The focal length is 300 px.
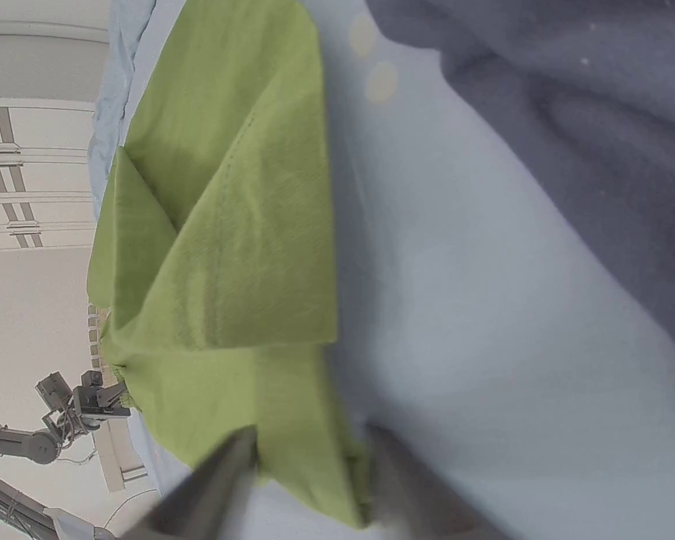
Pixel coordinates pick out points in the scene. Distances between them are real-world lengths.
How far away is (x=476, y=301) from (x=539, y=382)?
0.066 ft

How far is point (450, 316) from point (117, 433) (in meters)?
3.587

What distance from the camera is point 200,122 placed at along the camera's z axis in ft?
0.529

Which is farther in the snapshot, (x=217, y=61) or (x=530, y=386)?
(x=217, y=61)

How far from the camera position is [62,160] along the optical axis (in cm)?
113.0

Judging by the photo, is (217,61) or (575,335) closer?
(575,335)

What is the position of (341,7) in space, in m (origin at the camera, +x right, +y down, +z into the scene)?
(0.003, -0.079, 0.073)

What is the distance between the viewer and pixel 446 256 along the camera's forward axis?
64 millimetres

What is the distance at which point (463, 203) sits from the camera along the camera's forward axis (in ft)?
0.195

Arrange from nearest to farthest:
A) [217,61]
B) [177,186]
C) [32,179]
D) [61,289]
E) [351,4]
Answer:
[351,4], [217,61], [177,186], [32,179], [61,289]

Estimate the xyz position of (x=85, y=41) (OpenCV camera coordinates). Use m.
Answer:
(-1.253, -1.201, 0.974)

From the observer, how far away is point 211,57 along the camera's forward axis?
0.481 feet

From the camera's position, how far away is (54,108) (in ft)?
2.821

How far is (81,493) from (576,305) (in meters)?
3.688

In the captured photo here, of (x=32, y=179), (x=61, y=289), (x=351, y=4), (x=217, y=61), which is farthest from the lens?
(x=61, y=289)

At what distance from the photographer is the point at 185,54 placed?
161mm

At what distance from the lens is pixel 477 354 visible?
0.196 feet

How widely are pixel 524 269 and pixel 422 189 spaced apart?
1.08 inches

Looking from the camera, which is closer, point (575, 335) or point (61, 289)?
point (575, 335)

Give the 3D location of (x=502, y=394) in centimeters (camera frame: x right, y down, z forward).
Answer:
(3.5, 2.5, 5.6)

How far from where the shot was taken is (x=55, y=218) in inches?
58.42

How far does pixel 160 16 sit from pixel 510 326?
0.531 metres

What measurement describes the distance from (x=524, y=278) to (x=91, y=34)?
197.7cm
